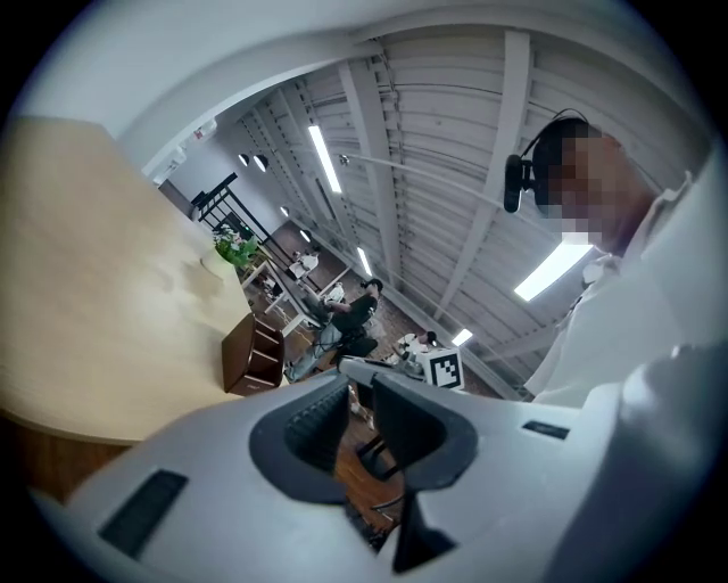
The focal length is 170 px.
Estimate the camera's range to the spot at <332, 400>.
82mm.
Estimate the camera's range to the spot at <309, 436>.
66mm.
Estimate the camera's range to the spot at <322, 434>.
75mm.
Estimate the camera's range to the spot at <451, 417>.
56mm.
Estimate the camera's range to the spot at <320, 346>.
1839mm.
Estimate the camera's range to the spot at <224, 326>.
428mm.
